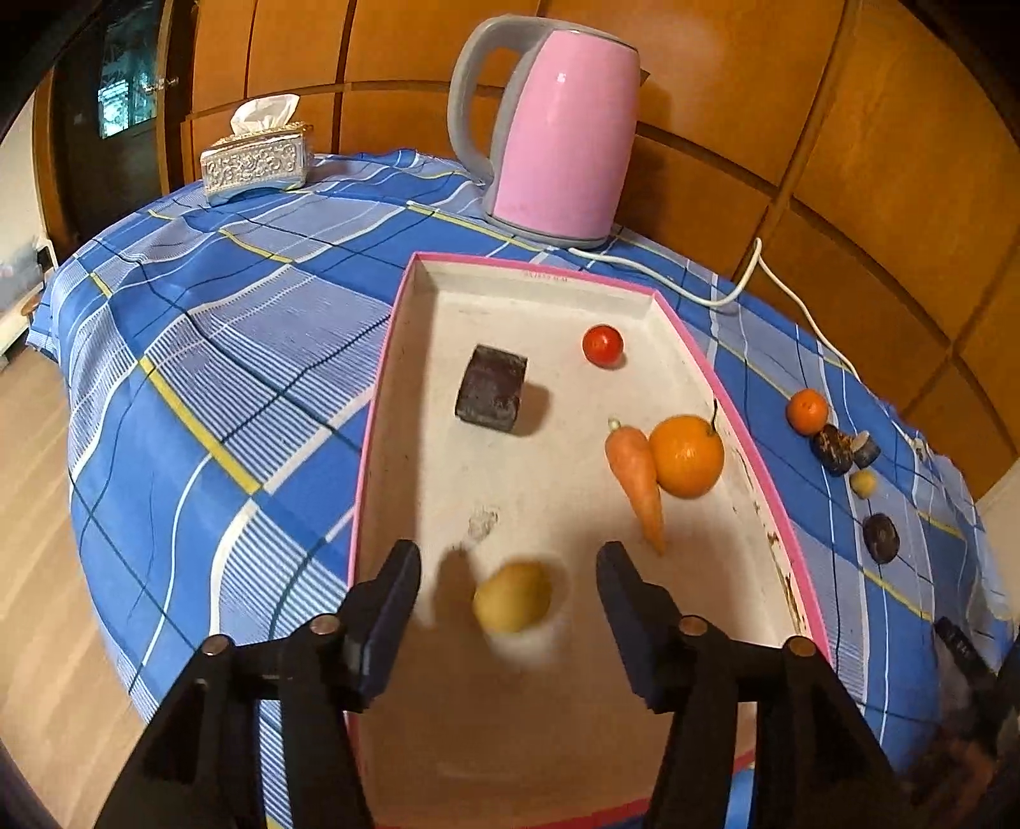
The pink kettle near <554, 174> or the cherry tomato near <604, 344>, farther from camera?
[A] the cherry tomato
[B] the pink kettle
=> B
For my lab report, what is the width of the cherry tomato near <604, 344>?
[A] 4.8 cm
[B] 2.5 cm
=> B
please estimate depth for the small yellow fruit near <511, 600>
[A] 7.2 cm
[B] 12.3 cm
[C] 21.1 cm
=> B
